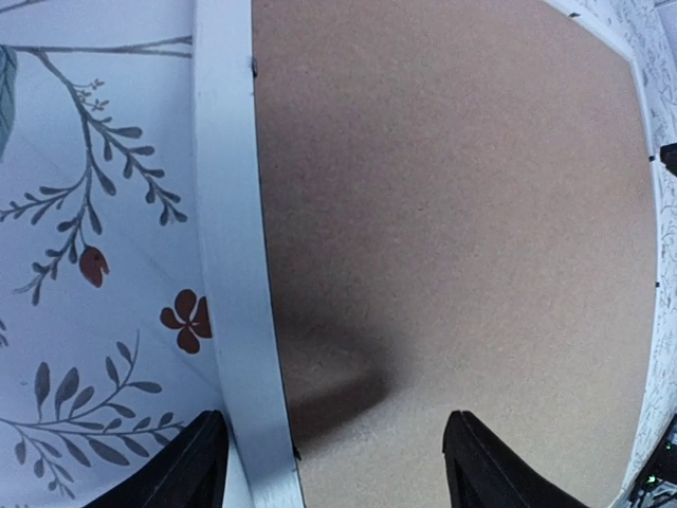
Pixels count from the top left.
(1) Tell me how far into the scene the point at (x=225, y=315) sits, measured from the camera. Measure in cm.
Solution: 9.2 cm.
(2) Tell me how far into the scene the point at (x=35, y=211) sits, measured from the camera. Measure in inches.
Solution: 2.9 in.
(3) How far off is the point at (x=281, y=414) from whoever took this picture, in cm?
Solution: 9.7 cm.
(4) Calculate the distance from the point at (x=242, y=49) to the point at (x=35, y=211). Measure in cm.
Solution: 7.4 cm.
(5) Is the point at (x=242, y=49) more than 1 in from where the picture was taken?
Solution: Yes.
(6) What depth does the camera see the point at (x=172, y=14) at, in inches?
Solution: 3.4 in.
